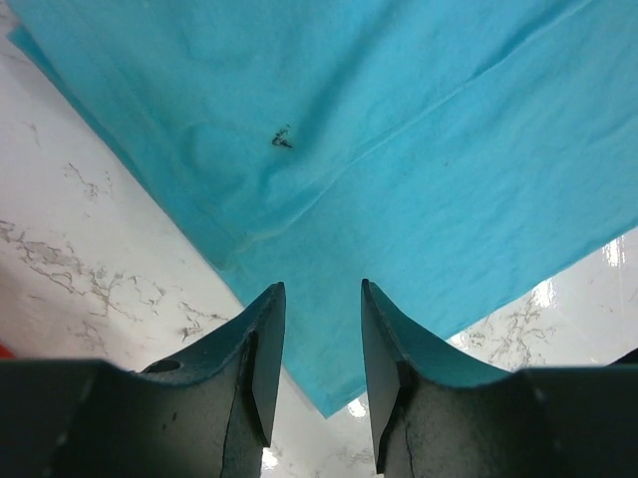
Which lies at a shorter distance from the camera: point (359,362) or point (601,312)?
=> Point (359,362)
Guess how far point (606,163) is from the lens.
=> 0.264 meters
Check: point (563,261) nearer than 0.39 meters to camera?
=> Yes
